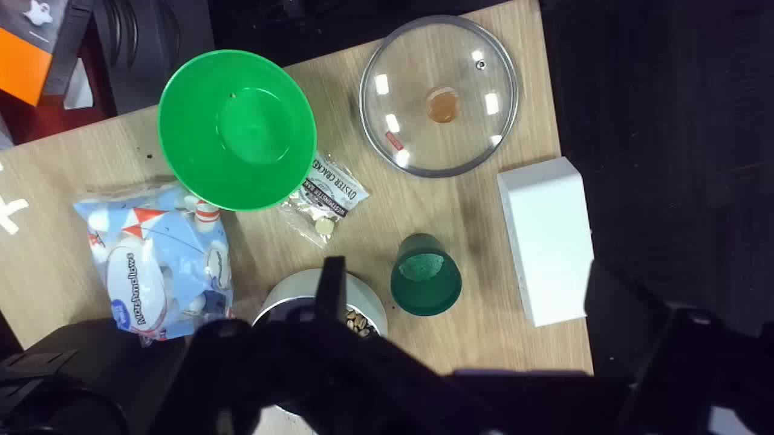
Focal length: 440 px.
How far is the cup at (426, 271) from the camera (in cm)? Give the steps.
Real size ≈ 9.5 cm
Edges: (426, 234), (426, 315)
Size in the image = 315 − 234 = 81 px
Distance = focal length × real size ÷ size in the image = 440 × 9.5 ÷ 81 = 51.6 cm
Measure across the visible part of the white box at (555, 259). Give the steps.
Real size ≈ 18.8 cm
Edges: (536, 163), (567, 319)
Size in the image = √((567 − 536)² + (319 − 163)²) = 159 px
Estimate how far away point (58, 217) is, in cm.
55.0
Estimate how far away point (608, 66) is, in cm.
123.3
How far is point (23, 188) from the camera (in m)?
0.54
